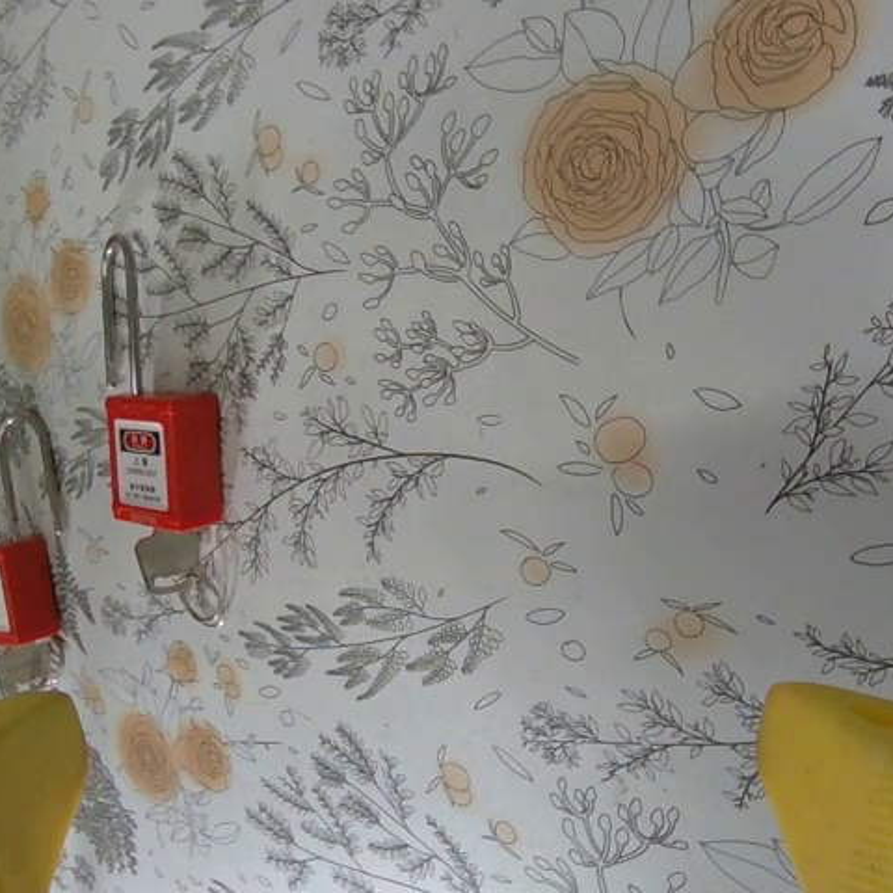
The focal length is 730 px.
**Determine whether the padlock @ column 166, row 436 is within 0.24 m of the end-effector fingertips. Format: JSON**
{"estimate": true}

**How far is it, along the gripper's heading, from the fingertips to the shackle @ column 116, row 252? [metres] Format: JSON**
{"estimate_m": 0.210}

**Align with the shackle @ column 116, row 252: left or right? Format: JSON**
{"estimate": "left"}

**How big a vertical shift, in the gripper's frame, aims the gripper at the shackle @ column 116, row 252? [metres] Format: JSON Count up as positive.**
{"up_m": 0.023}

